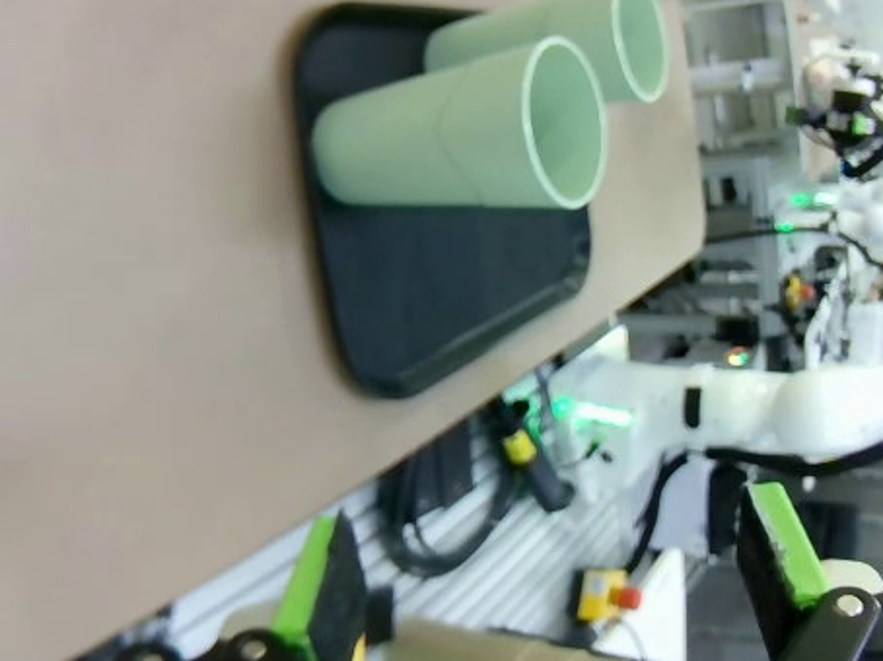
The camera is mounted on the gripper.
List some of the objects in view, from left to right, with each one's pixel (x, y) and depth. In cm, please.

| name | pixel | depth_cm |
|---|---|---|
| black tray | [415, 296] | 49.0 |
| light green cup | [520, 127] | 32.0 |

